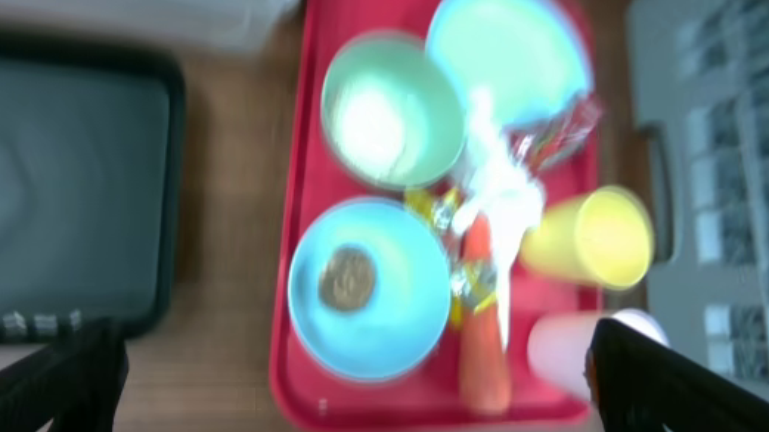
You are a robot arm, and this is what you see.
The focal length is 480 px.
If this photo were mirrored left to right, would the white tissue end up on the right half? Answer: no
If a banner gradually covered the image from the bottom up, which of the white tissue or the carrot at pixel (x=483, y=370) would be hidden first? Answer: the carrot
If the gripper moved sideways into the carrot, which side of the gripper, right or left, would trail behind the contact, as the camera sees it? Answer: left
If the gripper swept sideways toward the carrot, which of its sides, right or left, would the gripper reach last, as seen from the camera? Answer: right
